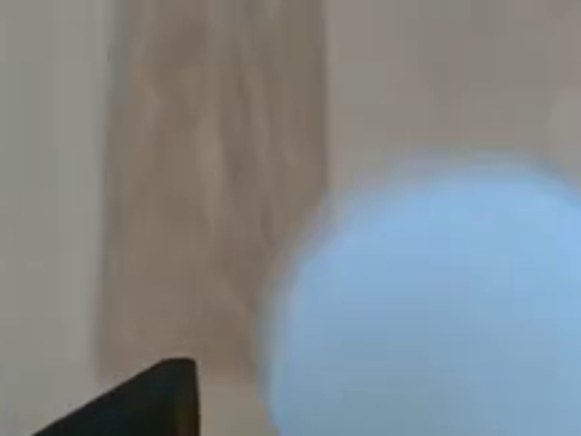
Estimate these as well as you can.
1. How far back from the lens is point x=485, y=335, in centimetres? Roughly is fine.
about 9 centimetres
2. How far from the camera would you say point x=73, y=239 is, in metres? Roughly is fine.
about 0.17 metres
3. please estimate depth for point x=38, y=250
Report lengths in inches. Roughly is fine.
about 7 inches
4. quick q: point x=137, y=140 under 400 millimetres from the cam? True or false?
true
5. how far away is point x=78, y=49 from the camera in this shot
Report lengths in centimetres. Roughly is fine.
about 19 centimetres
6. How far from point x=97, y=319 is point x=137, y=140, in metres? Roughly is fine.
about 0.04 metres
